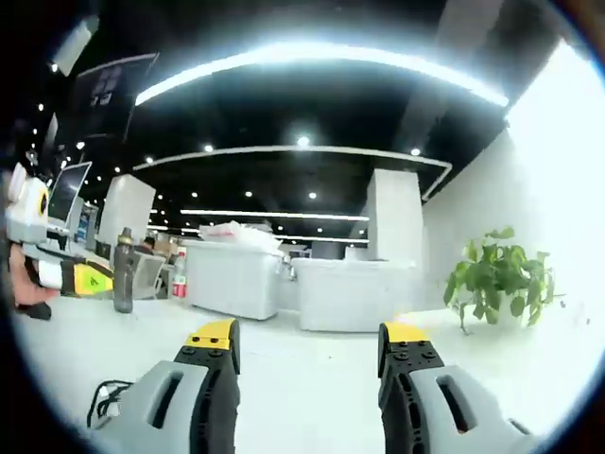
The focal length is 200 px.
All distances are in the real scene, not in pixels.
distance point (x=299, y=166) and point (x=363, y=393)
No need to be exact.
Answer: The actual distance between point (x=299, y=166) and point (x=363, y=393) is close to 344 centimeters.
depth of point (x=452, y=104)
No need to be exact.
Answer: The range from the camera to point (x=452, y=104) is 161 centimeters.
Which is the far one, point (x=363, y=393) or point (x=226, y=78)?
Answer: Of point (x=363, y=393) and point (x=226, y=78), the one farther from the camera is point (x=226, y=78).
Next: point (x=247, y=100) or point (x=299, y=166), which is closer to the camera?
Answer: Of point (x=299, y=166) and point (x=247, y=100), the one nearer the lens is point (x=247, y=100).
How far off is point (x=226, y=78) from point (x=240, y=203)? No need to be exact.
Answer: As the crow flies, point (x=240, y=203) to point (x=226, y=78) is 336 centimeters.
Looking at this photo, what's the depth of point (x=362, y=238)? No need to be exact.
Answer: Point (x=362, y=238) has a depth from the camera of 514 centimeters.
